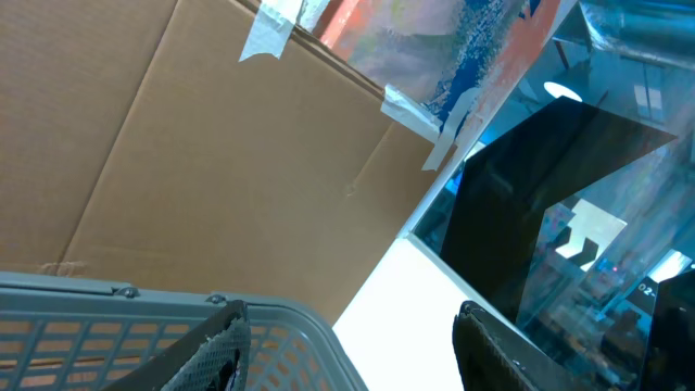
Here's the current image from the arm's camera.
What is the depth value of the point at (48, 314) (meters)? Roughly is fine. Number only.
0.33
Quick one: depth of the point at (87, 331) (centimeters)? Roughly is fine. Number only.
36
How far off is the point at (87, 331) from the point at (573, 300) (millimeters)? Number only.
704
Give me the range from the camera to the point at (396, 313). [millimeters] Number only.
811
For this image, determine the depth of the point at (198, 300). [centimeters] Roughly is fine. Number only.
41
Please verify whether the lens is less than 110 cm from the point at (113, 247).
yes
